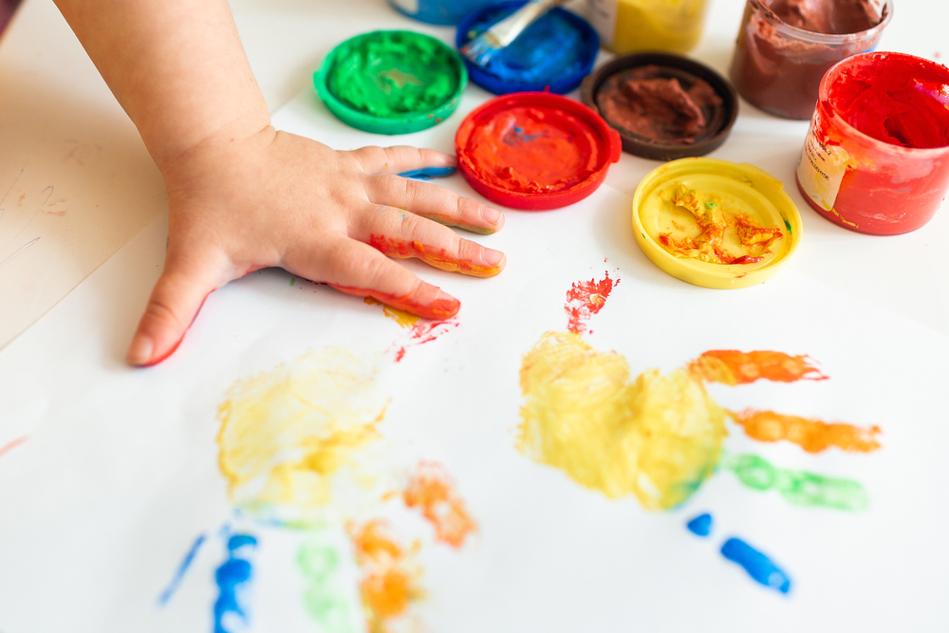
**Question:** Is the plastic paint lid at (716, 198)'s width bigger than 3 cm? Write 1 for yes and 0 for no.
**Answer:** 1

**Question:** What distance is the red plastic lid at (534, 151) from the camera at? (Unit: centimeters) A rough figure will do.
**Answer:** 29 cm

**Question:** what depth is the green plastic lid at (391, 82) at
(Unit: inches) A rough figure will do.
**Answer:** 13 in

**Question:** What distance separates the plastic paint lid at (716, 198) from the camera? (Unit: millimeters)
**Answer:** 282 mm

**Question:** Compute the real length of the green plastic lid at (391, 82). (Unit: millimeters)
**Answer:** 58 mm

